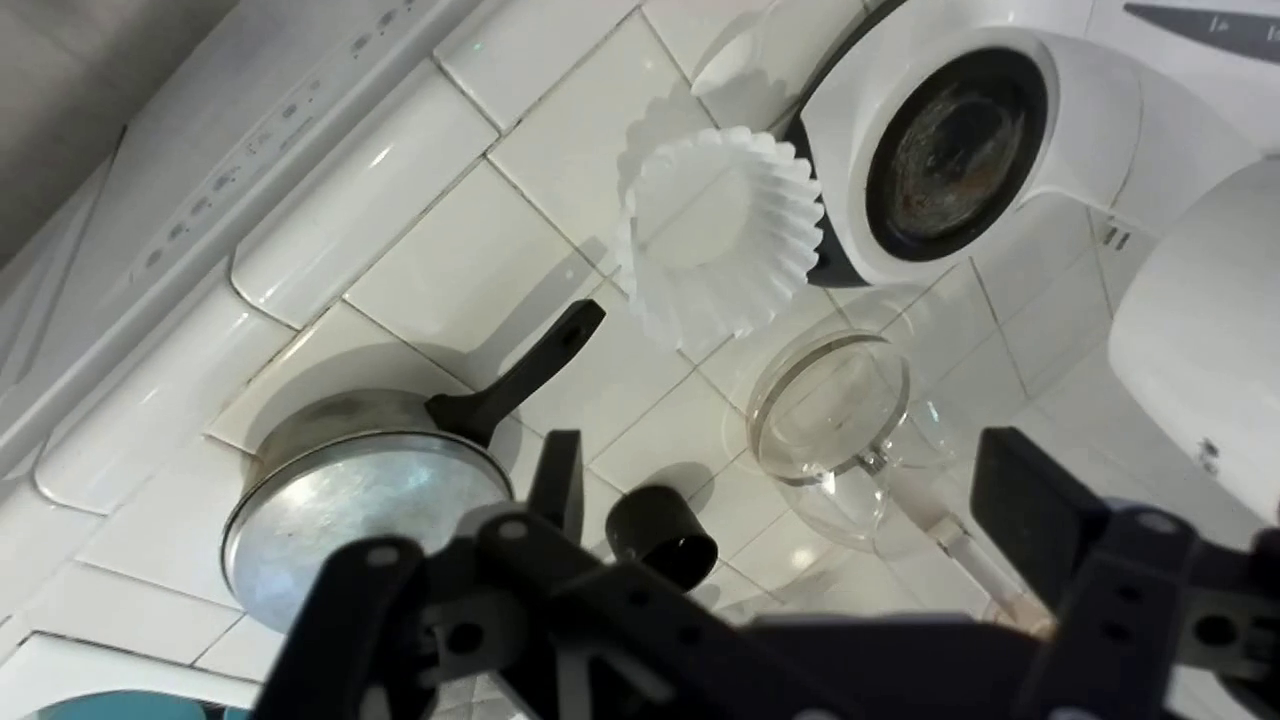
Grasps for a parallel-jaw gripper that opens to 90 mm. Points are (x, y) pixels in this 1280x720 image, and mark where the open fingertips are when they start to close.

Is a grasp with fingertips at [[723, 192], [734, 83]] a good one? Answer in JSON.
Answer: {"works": true}

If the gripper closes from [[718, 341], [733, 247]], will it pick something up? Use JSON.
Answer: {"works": true}

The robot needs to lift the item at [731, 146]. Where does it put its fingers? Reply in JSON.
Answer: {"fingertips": [[723, 204], [788, 127]]}

